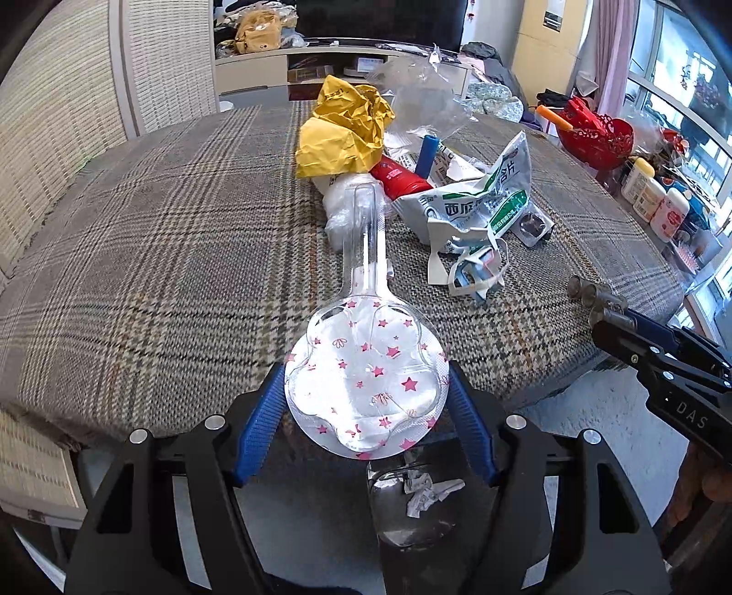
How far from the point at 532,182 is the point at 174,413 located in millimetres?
413

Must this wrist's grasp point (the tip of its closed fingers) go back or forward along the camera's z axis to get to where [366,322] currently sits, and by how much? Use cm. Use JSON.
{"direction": "back", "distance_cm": 3.0}

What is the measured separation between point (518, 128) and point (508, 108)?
1.081 metres

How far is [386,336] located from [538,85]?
209.3 cm

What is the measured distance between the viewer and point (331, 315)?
0.328 feet

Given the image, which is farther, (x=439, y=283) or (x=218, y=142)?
(x=218, y=142)

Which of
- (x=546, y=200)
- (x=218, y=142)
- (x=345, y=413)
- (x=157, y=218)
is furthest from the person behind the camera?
(x=218, y=142)

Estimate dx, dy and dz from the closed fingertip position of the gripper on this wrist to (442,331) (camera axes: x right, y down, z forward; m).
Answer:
(0.041, -0.015, 0.019)

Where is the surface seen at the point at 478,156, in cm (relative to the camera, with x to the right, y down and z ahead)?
(14.7, -18.1, 31.8)

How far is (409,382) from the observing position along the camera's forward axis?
0.099 meters

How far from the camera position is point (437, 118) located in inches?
7.40

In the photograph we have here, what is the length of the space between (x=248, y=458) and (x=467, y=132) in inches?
18.88

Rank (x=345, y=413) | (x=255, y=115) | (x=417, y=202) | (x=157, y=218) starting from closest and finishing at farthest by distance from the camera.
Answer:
(x=345, y=413) → (x=417, y=202) → (x=157, y=218) → (x=255, y=115)

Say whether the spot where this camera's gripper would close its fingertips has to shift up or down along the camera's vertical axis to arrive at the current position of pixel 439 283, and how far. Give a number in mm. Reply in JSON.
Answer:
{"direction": "up", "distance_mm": 42}

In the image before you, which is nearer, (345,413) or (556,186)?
(345,413)

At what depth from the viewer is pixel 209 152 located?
279mm

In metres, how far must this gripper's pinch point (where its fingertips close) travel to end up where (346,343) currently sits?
0.037

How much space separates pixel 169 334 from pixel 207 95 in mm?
1030

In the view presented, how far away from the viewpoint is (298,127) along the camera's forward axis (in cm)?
33.0

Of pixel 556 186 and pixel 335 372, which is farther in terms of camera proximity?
pixel 556 186

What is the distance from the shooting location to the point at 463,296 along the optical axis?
16.8 centimetres

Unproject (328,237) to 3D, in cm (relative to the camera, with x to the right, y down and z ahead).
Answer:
(-2.4, -3.6, 17.3)

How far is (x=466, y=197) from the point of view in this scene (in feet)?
0.542

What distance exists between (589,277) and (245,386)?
277 millimetres

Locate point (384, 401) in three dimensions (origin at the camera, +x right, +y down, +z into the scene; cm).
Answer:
(0.7, 3.8, 9.6)

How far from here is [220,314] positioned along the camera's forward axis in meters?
0.146

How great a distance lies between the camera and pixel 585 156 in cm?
42.9
